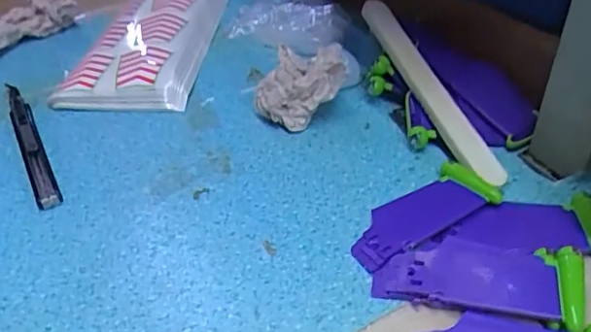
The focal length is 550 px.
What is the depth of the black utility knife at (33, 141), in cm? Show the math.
Opposite edges: (11, 85), (52, 208)
Physical span parallel to the image plane ≈ 9.3 cm
Span in pixels = √((52 − 11)² + (208 − 85)²) = 130 px
Distance = focal length × physical span ÷ span in pixels = 550 × 9.3 ÷ 130 = 39.3 cm
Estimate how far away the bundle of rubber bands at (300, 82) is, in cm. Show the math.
Opposite edges: (256, 87), (341, 87)
Physical span parallel to the image plane ≈ 6.0 cm
Span in pixels = 341 − 256 = 85 px
Distance = focal length × physical span ÷ span in pixels = 550 × 6.0 ÷ 85 = 38.8 cm
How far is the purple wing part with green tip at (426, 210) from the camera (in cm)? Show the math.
Opposite edges: (352, 255), (487, 181)
Physical span parallel to the image plane ≈ 8.7 cm
Span in pixels = √((487 − 352)² + (255 − 181)²) = 154 px
Distance = focal length × physical span ÷ span in pixels = 550 × 8.7 ÷ 154 = 31.1 cm
